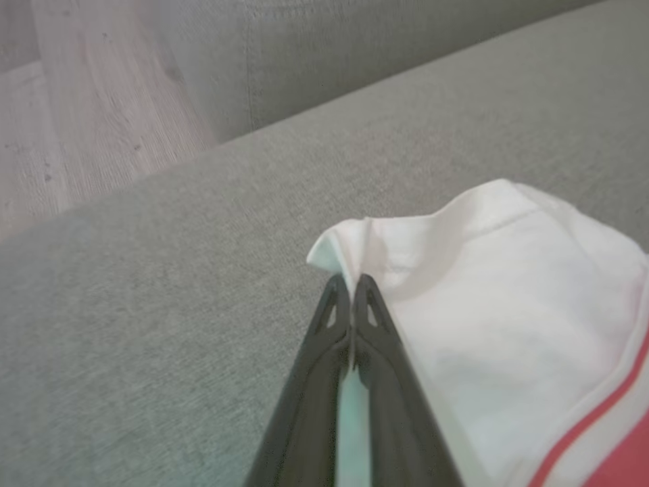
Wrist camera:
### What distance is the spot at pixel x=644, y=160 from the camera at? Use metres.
0.159

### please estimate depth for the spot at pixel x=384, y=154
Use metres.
0.174

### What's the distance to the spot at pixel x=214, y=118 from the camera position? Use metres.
0.374

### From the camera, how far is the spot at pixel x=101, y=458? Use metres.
0.116

